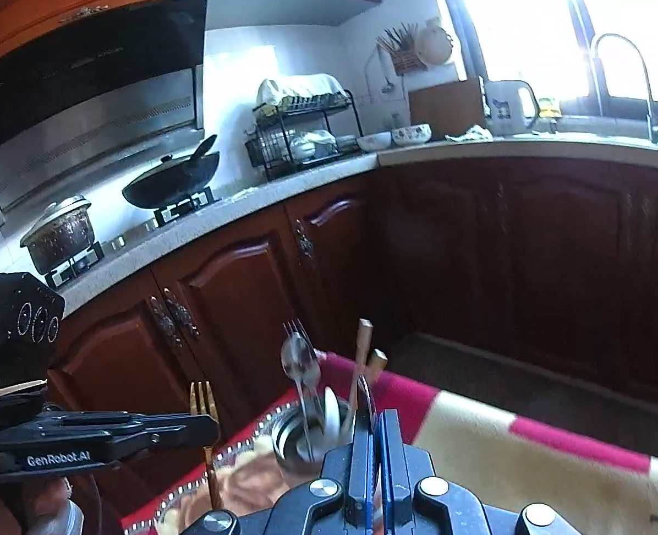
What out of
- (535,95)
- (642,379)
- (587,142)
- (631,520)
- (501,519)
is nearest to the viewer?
(501,519)

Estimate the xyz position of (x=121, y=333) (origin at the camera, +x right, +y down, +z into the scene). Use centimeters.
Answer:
(-49.0, 12.7, 68.2)

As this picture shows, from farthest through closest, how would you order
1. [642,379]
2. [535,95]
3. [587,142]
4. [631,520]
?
[535,95] → [642,379] → [587,142] → [631,520]

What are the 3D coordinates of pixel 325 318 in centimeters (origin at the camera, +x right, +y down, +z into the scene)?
(-1.0, 16.1, 106.9)

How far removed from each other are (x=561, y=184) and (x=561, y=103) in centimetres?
68.2

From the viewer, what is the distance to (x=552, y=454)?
0.233m

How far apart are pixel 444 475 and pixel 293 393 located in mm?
304

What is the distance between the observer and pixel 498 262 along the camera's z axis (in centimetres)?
93.1

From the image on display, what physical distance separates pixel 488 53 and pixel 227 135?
3.931ft

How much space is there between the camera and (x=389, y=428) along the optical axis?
9.9 cm

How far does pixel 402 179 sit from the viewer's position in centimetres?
108.0

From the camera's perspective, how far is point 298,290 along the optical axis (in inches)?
39.05

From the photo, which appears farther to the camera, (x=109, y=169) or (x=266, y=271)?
(x=109, y=169)

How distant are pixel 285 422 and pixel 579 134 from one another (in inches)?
53.03

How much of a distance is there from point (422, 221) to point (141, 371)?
939 mm

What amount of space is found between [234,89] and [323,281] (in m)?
0.985

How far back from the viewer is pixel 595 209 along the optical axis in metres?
0.639

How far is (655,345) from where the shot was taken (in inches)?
22.71

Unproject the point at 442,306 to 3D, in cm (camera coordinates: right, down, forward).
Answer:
(41.1, 13.6, 118.1)

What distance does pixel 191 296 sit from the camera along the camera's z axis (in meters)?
0.791

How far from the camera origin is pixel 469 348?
1178 mm

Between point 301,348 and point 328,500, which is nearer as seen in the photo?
point 328,500

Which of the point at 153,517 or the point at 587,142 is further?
the point at 587,142
